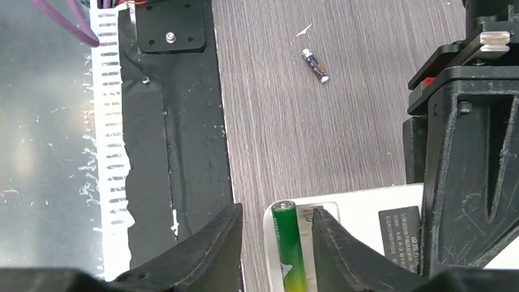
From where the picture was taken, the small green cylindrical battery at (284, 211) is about 0.142m away.
